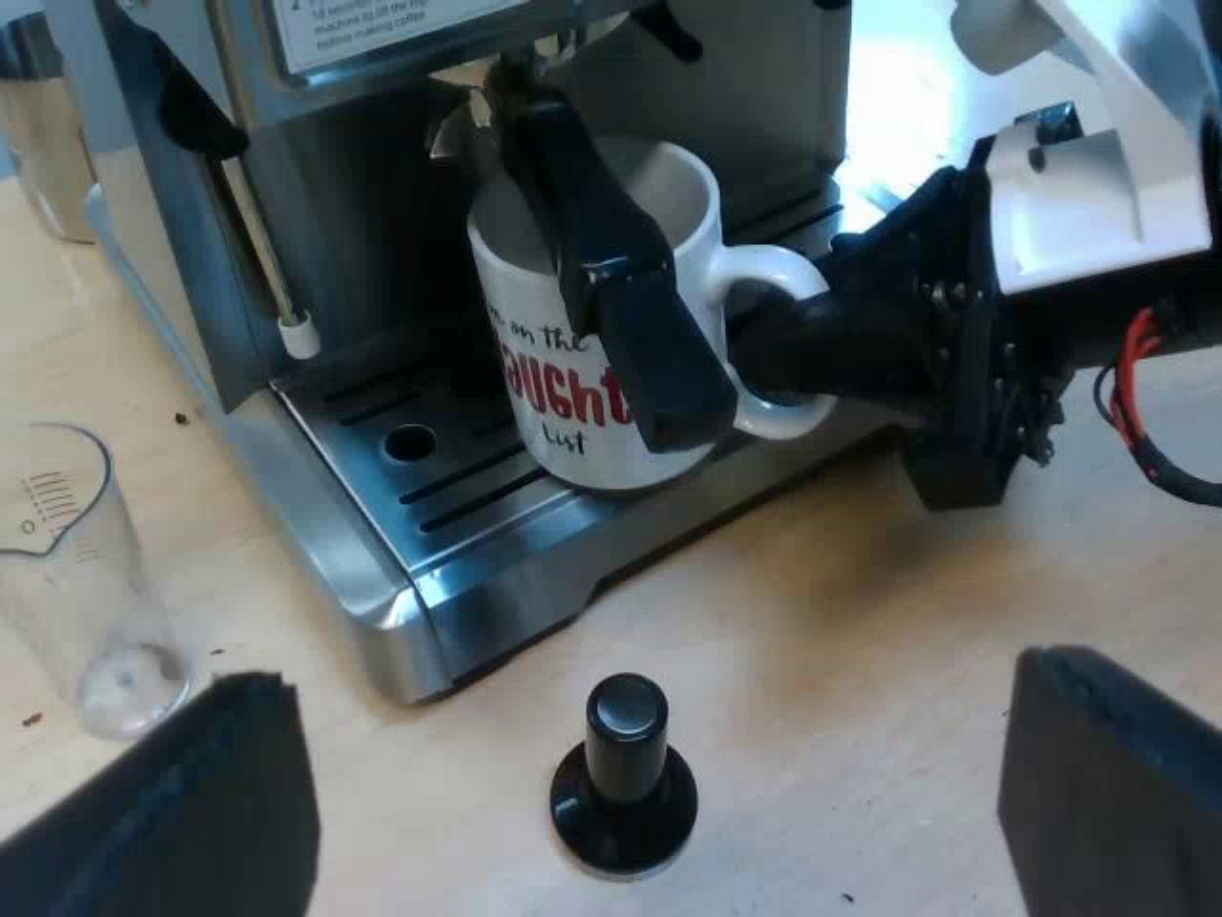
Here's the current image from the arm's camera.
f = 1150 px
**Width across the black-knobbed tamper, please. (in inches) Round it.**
It's about 2 in across.

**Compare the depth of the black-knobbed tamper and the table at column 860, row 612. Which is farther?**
the table

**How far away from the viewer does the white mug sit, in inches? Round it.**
About 15 in.

